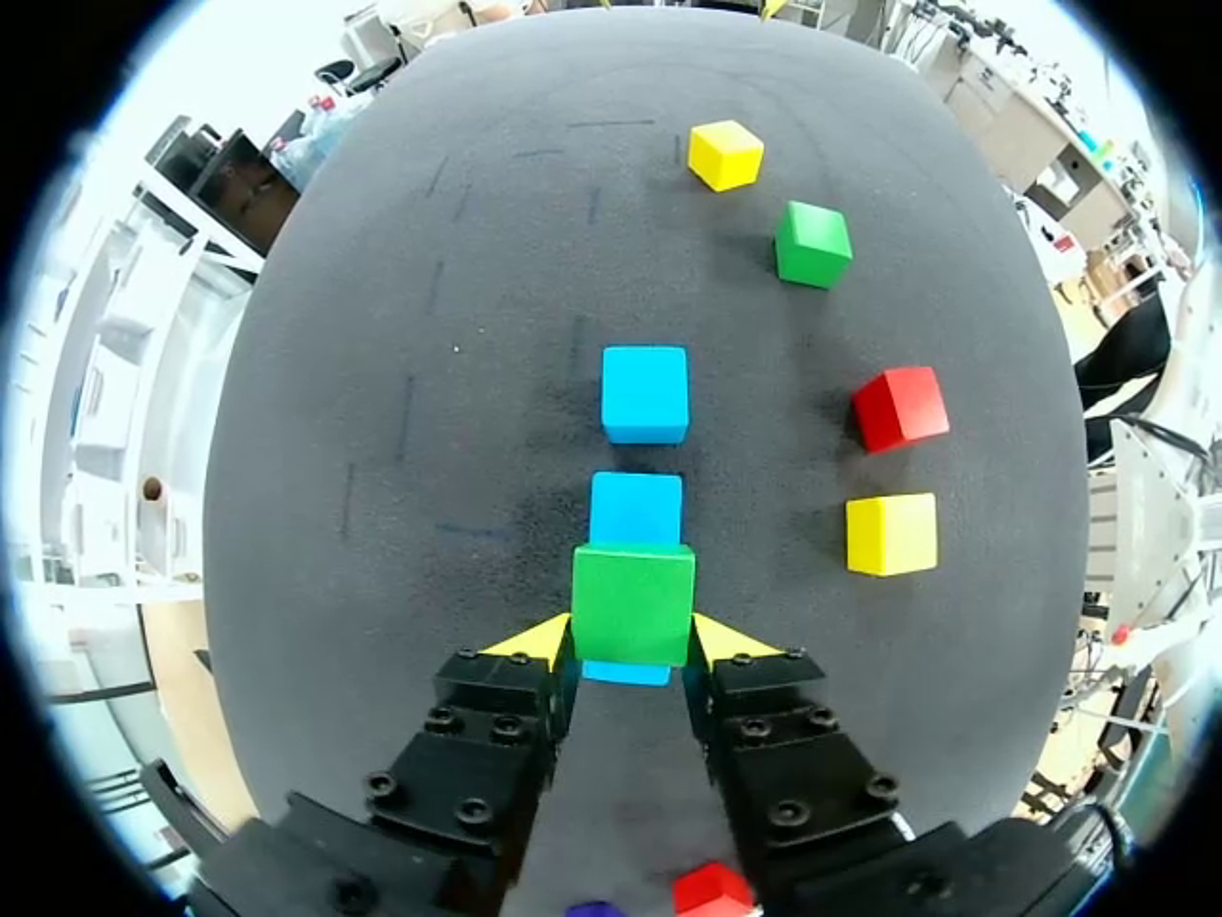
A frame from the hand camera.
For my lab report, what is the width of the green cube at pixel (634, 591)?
About 3.0 cm.

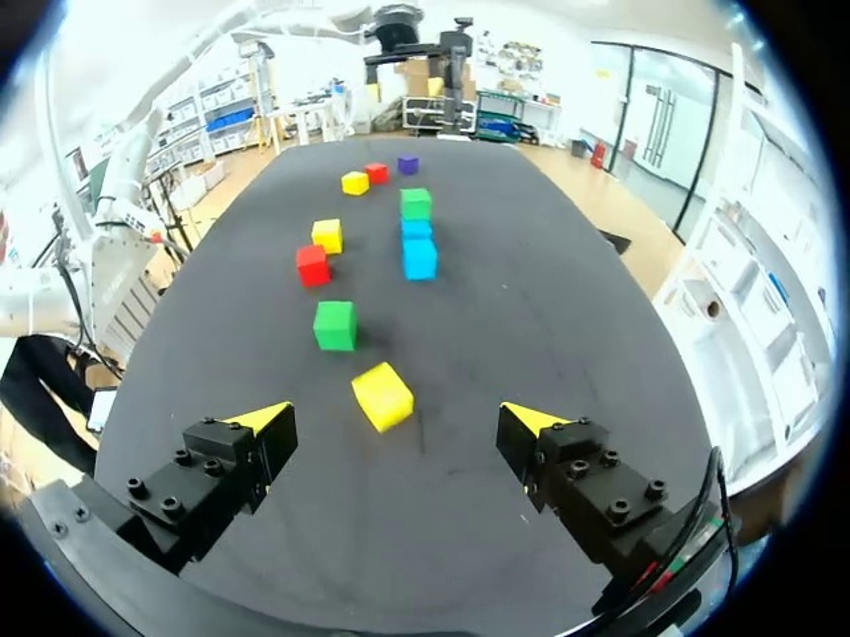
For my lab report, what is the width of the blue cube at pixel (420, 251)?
About 3.4 cm.

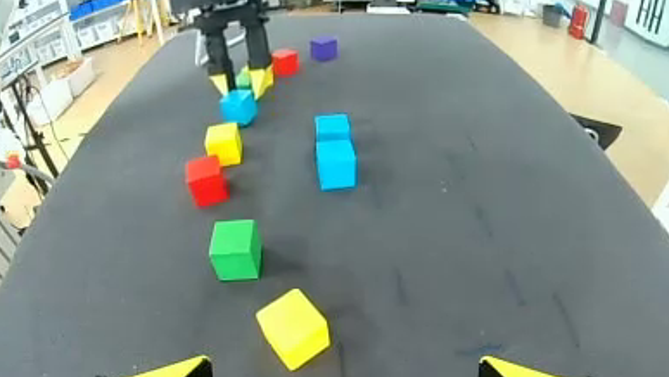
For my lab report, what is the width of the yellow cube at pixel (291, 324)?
About 3.1 cm.

